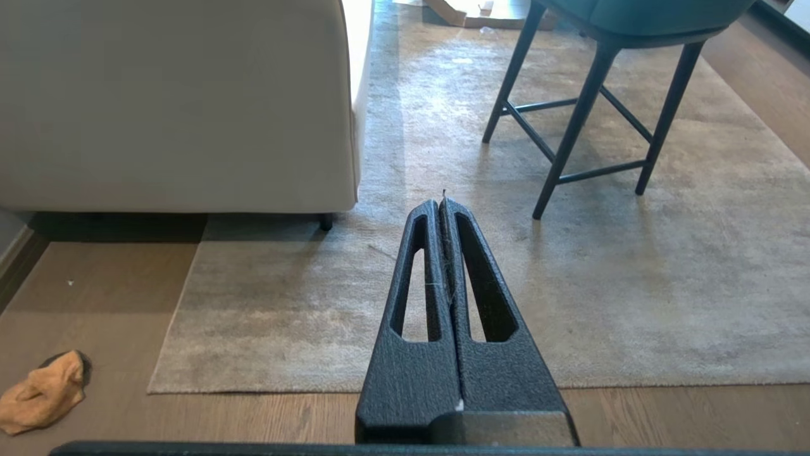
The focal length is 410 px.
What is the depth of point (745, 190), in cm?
132.8
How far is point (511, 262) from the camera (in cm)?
110.5
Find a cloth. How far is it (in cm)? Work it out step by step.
Location: (42, 394)
Edges: (29, 372), (60, 419)
Size in the image = √((60 - 29)² + (419 - 372)²) = 56 px
Physical size ≈ 11.4 cm
Distance = focal length · physical size / size in the image = 410 · 11.4 / 56 = 83.5 cm
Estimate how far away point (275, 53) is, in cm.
68.7
